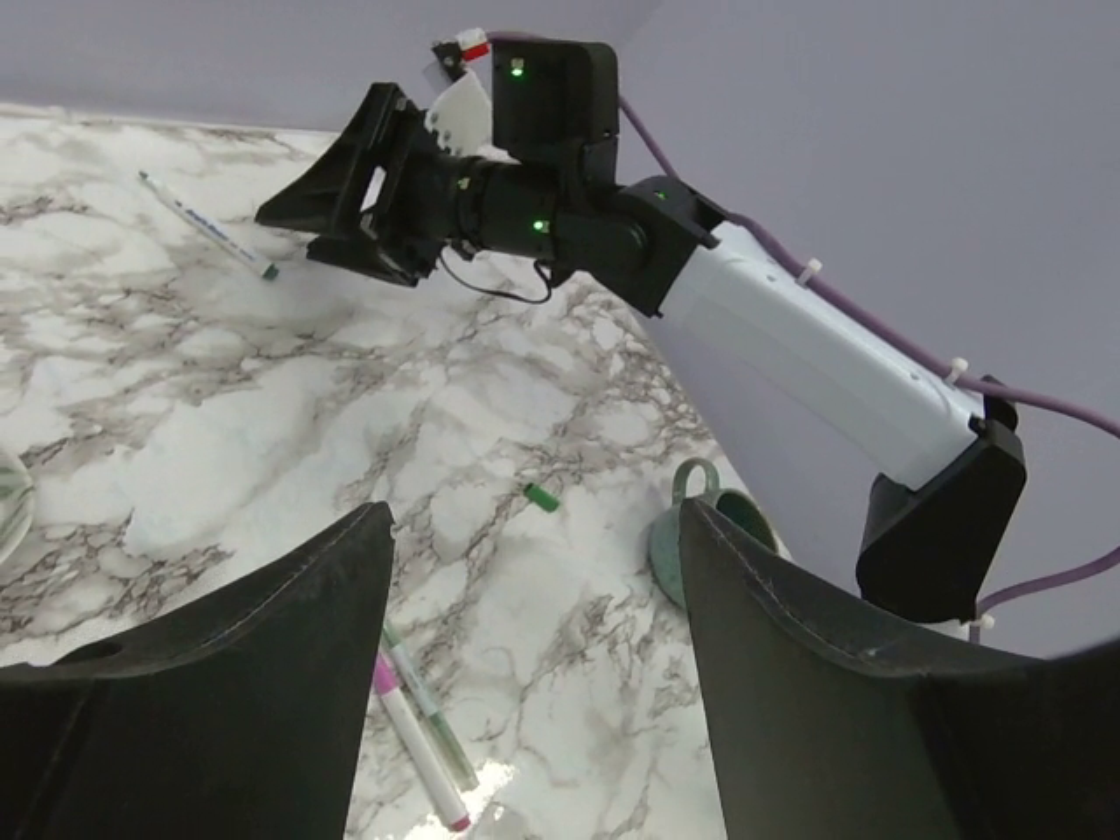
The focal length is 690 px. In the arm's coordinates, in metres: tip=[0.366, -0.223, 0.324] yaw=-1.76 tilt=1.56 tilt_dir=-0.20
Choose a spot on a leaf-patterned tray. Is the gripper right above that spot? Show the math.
Leaf-patterned tray: pixel (18, 489)
Going straight down, the gripper lands at: (178, 773)
Gap right in the picture ≈ -0.117 m
Gap up in the picture ≈ 0.112 m
Picture right, in the arm's axes = (cos(yaw), sin(yaw)) = (cos(-1.76), sin(-1.76)) = (-0.188, -0.982)
Picture up, in the arm's axes = (-sin(yaw), cos(yaw)) = (0.982, -0.188)
Move = gap right · picture right + gap up · picture up = -0.117 · (-0.188, -0.982) + 0.112 · (0.982, -0.188) = (0.132, 0.094) m
New position = tip + move = (0.366, -0.223) + (0.132, 0.094) = (0.498, -0.129) m
Distance to move = √(0.132² + 0.094²) = 0.162 m
Lined up (within 0.02 m)? 0.162 ≥ 0.02, so no
